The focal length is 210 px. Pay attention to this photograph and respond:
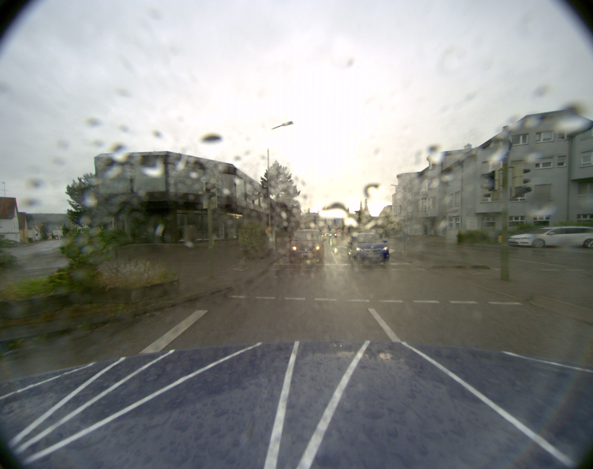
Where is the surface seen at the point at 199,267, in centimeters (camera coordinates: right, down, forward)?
(-435, 136, 922)

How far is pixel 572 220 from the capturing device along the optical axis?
70.4 feet

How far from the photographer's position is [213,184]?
6841mm

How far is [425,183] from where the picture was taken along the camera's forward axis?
106 feet

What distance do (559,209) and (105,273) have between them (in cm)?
3618

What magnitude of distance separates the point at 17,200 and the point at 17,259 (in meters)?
71.7

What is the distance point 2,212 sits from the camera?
48.4m

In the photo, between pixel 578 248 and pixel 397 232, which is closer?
pixel 578 248

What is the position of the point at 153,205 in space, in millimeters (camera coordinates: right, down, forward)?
(-10953, -2351, 15861)

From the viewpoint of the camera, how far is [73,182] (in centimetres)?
2214

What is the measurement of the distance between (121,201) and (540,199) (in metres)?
39.6

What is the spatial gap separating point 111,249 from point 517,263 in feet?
48.7

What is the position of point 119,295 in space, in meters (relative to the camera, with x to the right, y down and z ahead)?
(-3.73, 1.22, 4.35)

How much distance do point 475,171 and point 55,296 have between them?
32.8 m

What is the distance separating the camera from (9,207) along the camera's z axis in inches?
1961

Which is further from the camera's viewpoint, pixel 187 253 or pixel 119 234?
pixel 119 234

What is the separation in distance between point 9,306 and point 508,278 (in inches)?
472

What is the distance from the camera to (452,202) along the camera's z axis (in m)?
27.7

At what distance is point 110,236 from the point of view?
16.2m

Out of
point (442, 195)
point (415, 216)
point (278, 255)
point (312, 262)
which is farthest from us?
point (415, 216)

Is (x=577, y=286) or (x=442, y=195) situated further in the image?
(x=442, y=195)

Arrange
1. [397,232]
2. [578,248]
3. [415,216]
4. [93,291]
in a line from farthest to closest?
[397,232]
[415,216]
[578,248]
[93,291]

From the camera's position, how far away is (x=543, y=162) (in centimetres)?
2199
